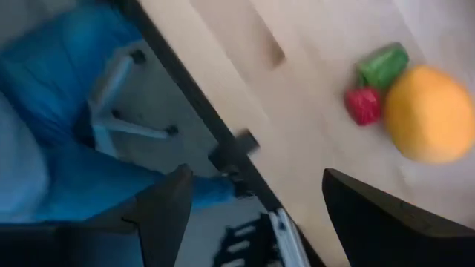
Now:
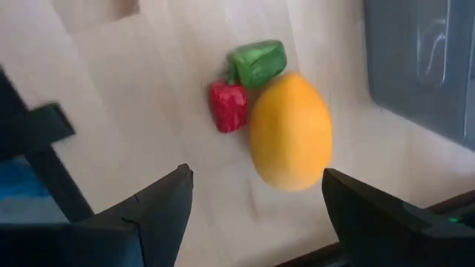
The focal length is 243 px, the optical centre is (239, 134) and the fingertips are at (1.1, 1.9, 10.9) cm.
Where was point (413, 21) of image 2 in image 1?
out of view
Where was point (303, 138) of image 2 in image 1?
[439, 117]
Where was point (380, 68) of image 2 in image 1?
out of view
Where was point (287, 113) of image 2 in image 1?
[417, 100]
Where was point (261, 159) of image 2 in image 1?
[401, 141]
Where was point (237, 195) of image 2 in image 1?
[385, 175]
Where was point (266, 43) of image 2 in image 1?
[385, 48]
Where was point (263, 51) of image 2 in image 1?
[385, 56]
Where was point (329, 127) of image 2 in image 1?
[466, 103]
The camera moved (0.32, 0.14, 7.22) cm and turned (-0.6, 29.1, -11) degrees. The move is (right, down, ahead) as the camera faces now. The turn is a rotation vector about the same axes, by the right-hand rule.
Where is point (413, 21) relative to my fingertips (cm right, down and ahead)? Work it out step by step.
In image 1: out of view, so can't triangulate
Depth ≈ 12.6 cm
Right of the camera ≈ 9.2 cm
Down from the camera ≈ -6.0 cm
From the fingertips = (right, down, depth) − fingertips = (9.2, -6.0, 12.6) − (1.1, 1.9, 10.9) = (8.1, -7.9, 1.7) cm
Between the fingers? no
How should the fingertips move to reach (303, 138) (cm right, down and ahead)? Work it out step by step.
In image 1: (439, 117)
Lens distortion: small
Corrected for the turn = (439, 117) rotated by (0.6, -29.1, 11) degrees = (284, 138)
Parallax in x = 284 − 303 = -19 px
Pixels from centre = 284 − 239 = 45 px
Depth = (focal length × move right − pixels from centre × move ahead) / parallax = (243 × 0.32 − 45 × 7.22) / (-19) = (77.76 − 324.9) / (-19) = -247.14 / (-19) = 13.0 cm
Right of the camera = (x − centre x) × depth / focal length = (303 − 239) × 13.0 / 243 = 3.4 cm
Down from the camera = (y − centre y) × depth / focal length = (138 − 134) × 13.0 / 243 = 0.2 cm
From the fingertips = (right, down, depth) − fingertips = (3.4, 0.2, 13.0) − (1.1, 1.9, 10.9) = (2.3, -1.7, 2.1) cm
Between the fingers? no
